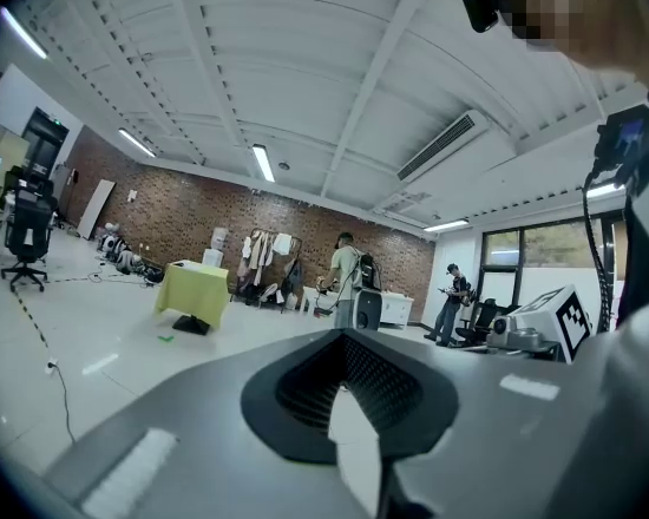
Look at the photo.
Q1. Would pixel x=489, y=295 be more than 6 metres from the camera in this shot? Answer yes or no.
A1. No

Q2. What is the true 3D distance from pixel x=229, y=350 to pixel x=248, y=308 (metres)? Roughly is fine.
A2. 1.6 metres

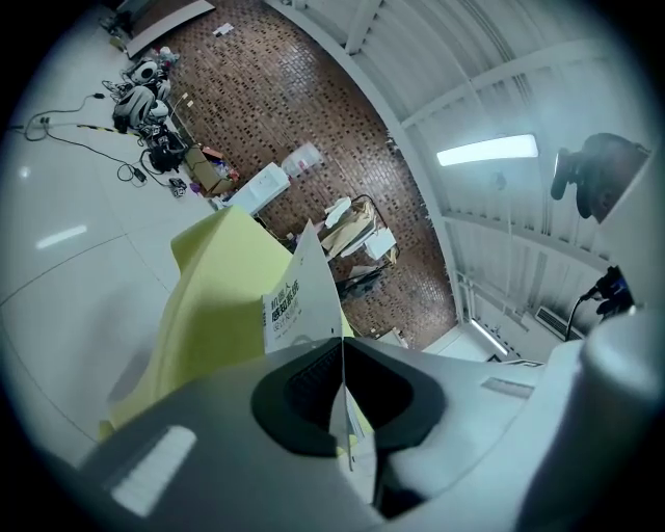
Q3. Would pixel x=340, y=240 be more than 2 metres from the camera in this shot? Answer yes or no.
A3. No

Q4. What is the true 3D distance from pixel x=459, y=227 to pixel x=397, y=160 (metres)? Roughly is fine.
A4. 1.7 metres

